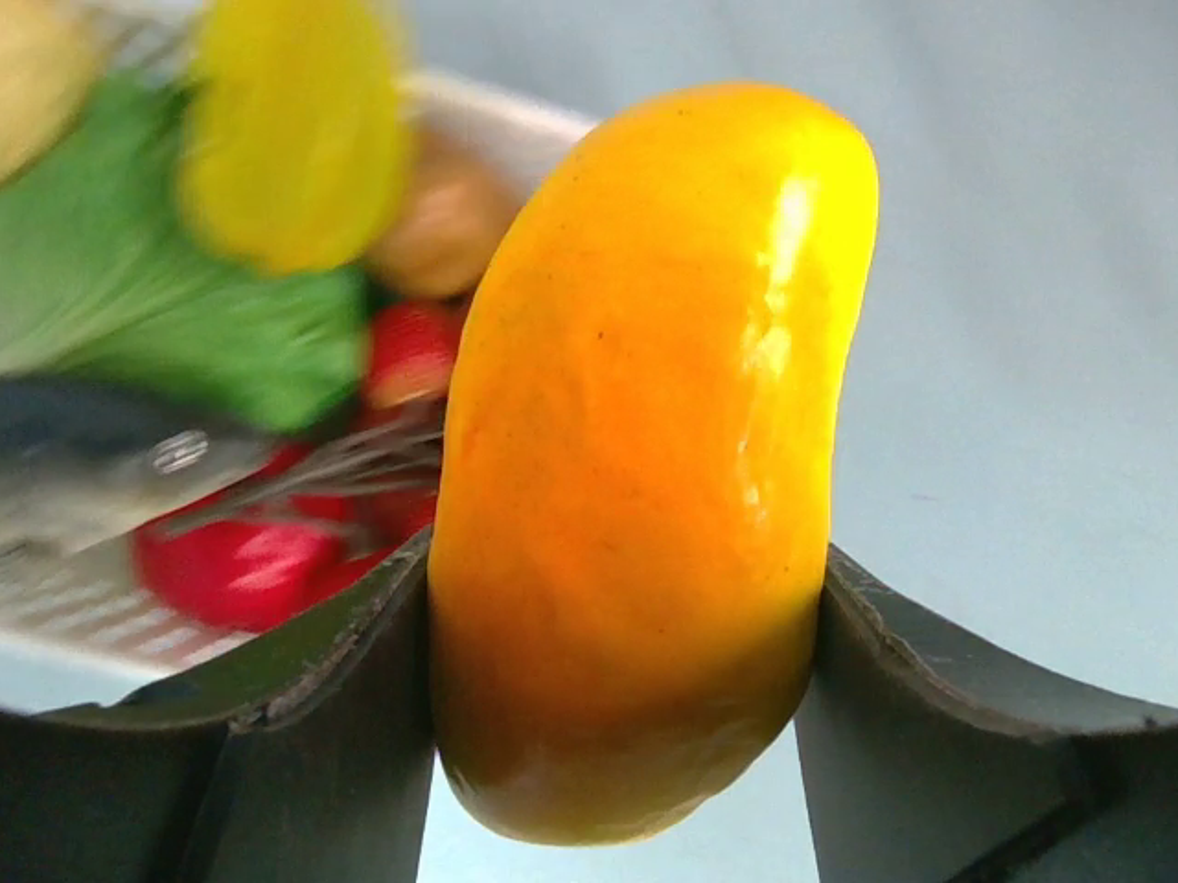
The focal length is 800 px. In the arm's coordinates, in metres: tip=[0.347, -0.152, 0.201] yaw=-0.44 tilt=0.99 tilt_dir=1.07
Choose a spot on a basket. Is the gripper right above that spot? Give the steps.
Basket: pixel (91, 620)
Spot straight below the gripper: (626, 543)
Gap right in the image ≈ -0.164 m
Gap up in the image ≈ -0.024 m
Image right, in the arm's axes = (cos(yaw), sin(yaw)) = (cos(-0.44), sin(-0.44)) = (0.905, -0.426)
Image up, in the arm's axes = (-sin(yaw), cos(yaw)) = (0.426, 0.905)
Move = gap right * image right + gap up * image up = -0.164 * (0.905, -0.426) + (-0.024) * (0.426, 0.905) = (-0.159, 0.048) m
Target = tip + move = (0.347, -0.152) + (-0.159, 0.048) = (0.188, -0.104) m
Distance to move = sqrt((-0.159)^2 + 0.048^2) = 0.166 m
Lined up (within 0.02 m)? 0.166 >= 0.02, so no
